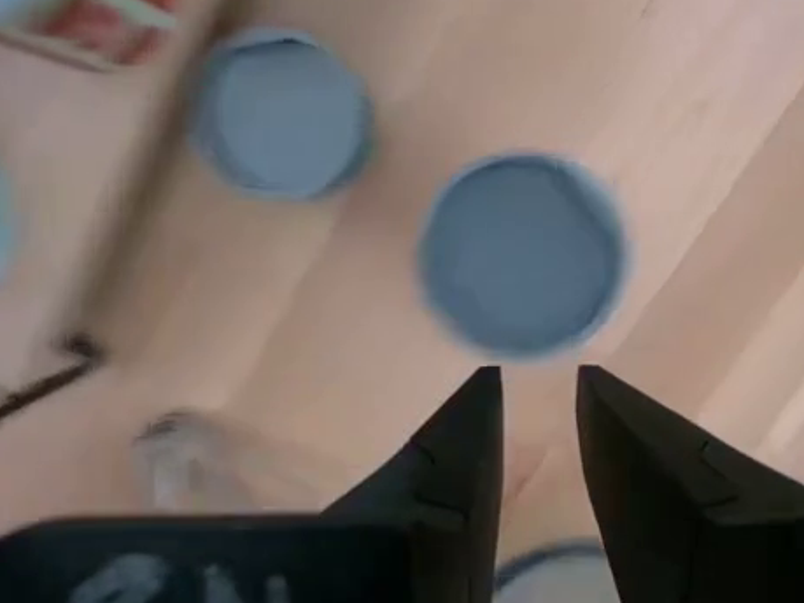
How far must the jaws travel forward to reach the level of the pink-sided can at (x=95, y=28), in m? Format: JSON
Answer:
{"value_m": 0.10}
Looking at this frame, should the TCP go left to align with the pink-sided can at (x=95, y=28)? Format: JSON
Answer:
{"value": true}
